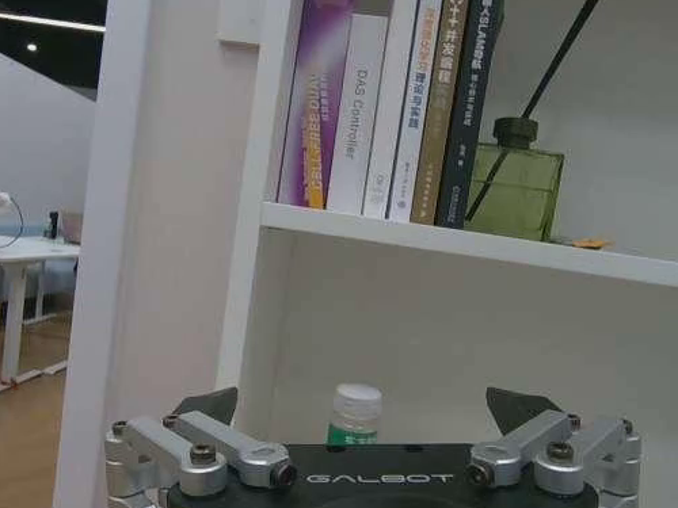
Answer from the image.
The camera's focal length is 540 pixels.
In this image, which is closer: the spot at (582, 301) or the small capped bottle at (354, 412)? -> the small capped bottle at (354, 412)
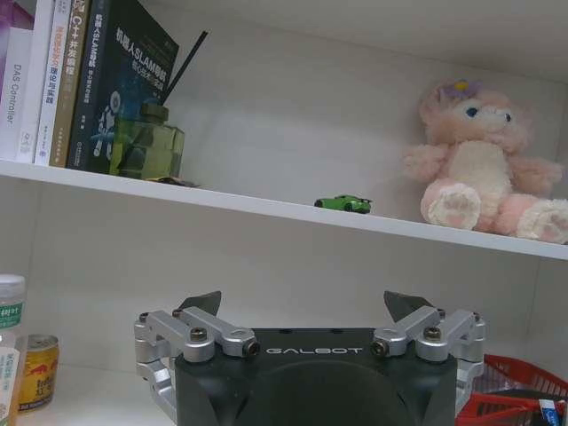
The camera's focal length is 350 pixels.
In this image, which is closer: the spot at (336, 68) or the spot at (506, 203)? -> the spot at (506, 203)
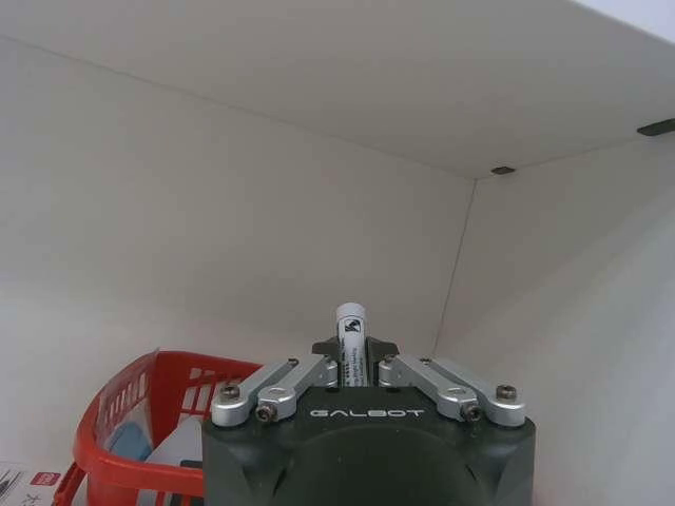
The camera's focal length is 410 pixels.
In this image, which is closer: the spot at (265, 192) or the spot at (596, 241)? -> the spot at (596, 241)
